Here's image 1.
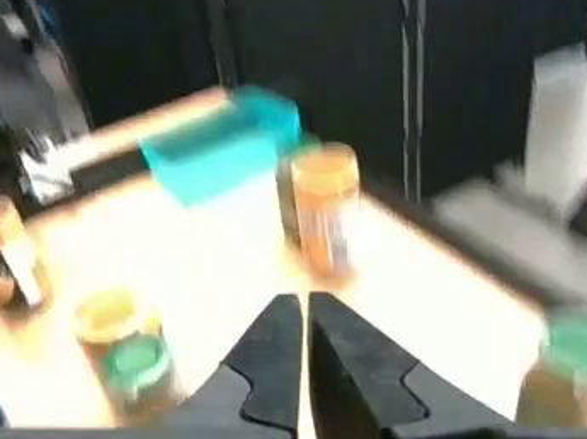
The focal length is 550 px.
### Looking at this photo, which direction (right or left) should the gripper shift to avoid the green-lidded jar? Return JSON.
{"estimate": "left"}

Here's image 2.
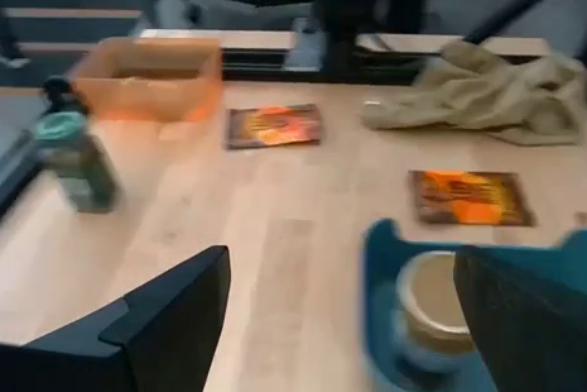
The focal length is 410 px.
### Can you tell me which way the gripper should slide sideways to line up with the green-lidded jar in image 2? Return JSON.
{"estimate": "left"}

